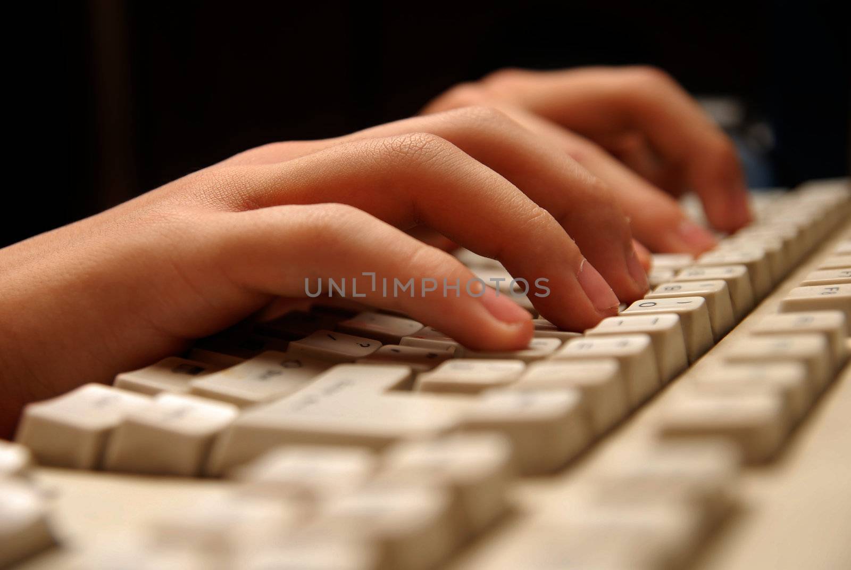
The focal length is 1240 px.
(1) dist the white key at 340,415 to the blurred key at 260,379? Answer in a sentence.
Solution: The straight-line distance between the white key at 340,415 and the blurred key at 260,379 is 24 mm.
